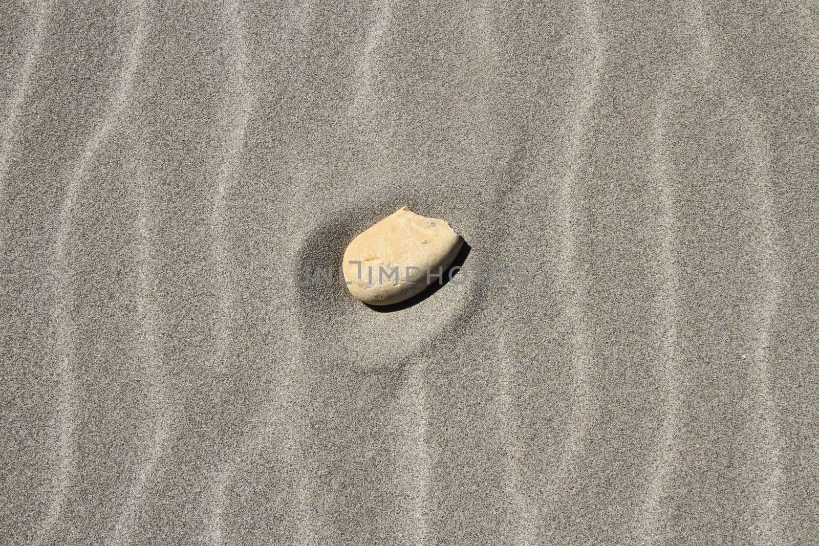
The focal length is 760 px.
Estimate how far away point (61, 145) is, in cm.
41.7
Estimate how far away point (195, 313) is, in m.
0.400
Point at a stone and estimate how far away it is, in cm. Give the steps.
Pixel: (399, 257)
Edge pixels: (346, 282), (454, 231)
Apparent size = √((454 − 346)² + (282 − 231)²) = 119 px
Real size ≈ 6.2 cm
Depth = focal length × real size / apparent size = 760 × 6.2 / 119 = 39.6 cm
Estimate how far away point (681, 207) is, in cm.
40.1
